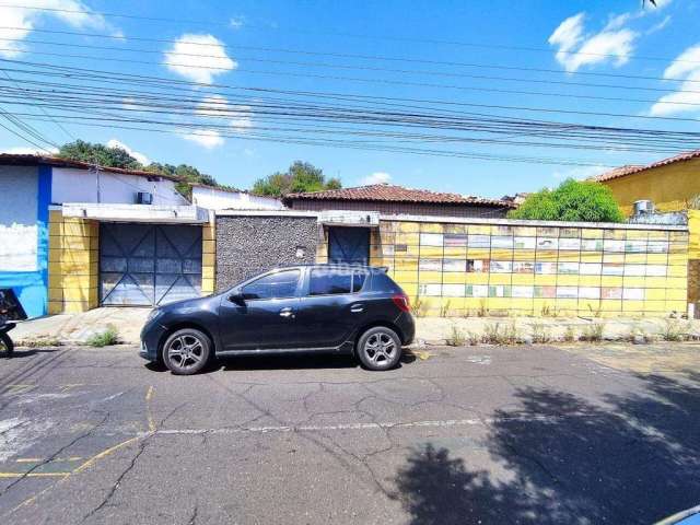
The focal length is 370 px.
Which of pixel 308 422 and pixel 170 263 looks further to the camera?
pixel 170 263

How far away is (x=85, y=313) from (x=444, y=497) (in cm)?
1001

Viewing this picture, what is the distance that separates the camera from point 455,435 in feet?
11.9

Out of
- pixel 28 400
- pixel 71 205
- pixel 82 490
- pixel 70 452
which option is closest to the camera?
pixel 82 490

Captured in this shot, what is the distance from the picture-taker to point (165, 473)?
9.71ft

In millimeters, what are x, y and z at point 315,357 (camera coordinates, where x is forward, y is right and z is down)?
(6398, -589, 1616)

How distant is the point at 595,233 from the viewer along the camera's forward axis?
10.2 m

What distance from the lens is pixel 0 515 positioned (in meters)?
2.47

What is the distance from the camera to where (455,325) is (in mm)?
9031

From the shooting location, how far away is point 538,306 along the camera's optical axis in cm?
1028

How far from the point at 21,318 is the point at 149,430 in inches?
292

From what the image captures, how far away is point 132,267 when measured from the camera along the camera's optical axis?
33.6 feet

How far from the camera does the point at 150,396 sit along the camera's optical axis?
4.57 m

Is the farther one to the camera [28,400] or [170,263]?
[170,263]

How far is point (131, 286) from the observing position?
33.7 feet

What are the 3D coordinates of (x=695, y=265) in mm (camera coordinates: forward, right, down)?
(10453, 9630, 76)

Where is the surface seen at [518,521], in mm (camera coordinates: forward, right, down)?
(2457, 1109, 1697)

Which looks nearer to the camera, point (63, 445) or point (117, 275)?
point (63, 445)

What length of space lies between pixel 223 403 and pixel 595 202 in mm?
11651

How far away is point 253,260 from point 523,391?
7.09 m

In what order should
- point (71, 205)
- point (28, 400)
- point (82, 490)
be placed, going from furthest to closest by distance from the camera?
point (71, 205) → point (28, 400) → point (82, 490)

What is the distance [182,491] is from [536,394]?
162 inches

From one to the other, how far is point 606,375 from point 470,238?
16.5 feet
